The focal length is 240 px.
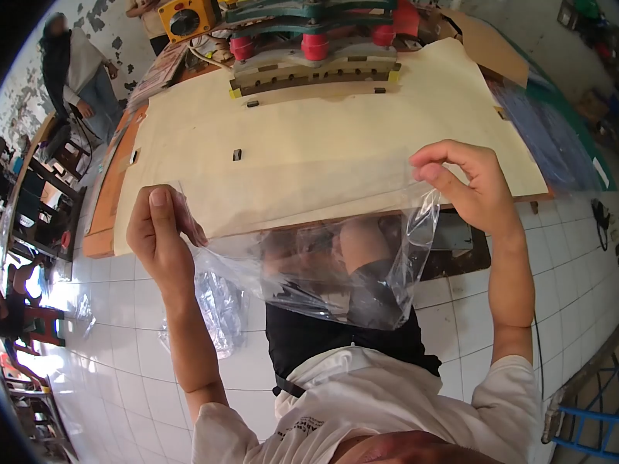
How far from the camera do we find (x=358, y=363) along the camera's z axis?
1.360 feet

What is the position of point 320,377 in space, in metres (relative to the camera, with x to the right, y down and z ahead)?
(0.015, 0.301, 0.431)

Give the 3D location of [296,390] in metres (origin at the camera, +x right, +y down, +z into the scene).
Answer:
(-0.036, 0.323, 0.414)

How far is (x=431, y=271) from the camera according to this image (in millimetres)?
1025

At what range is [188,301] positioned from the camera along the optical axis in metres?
0.230

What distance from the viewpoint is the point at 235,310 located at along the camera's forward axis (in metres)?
1.120

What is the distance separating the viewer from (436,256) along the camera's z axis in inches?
41.21

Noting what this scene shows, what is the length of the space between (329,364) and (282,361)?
129 millimetres

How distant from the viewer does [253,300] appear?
1221mm

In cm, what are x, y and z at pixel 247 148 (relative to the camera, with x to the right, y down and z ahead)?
(-11.1, -14.6, 39.4)

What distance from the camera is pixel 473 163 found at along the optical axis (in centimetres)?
17.1

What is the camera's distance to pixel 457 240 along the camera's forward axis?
39.96 inches

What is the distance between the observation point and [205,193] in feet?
1.235
